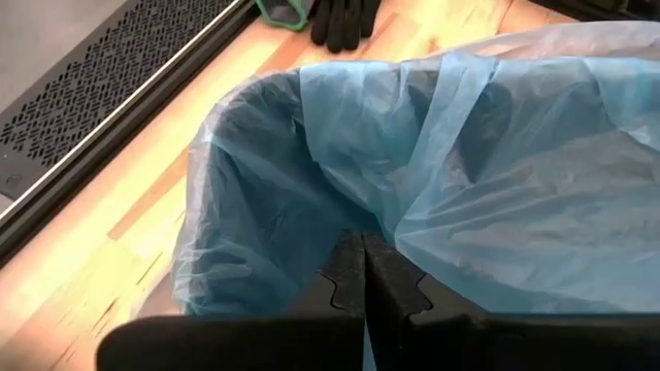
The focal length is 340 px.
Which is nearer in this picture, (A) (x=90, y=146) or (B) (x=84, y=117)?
(A) (x=90, y=146)

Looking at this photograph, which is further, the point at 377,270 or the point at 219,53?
the point at 219,53

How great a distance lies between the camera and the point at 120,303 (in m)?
0.280

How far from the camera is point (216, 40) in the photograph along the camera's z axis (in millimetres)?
396

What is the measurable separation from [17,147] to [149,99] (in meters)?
0.383

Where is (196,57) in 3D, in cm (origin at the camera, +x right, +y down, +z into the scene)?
(-15.7, -15.1, 38.2)

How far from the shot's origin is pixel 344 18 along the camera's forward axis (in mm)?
407

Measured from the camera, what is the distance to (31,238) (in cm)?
29.7

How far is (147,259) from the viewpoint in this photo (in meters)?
0.296

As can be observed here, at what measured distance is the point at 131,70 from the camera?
0.624 metres

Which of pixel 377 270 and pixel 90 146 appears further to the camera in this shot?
pixel 90 146

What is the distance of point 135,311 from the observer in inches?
10.92

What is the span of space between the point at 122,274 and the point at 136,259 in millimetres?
17

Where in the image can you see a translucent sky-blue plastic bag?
(495, 186)

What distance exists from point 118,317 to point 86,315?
27 millimetres

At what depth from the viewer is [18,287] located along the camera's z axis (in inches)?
11.06

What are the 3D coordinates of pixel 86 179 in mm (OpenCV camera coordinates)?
(-238, -9, 320)

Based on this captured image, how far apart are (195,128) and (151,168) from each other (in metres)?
0.061
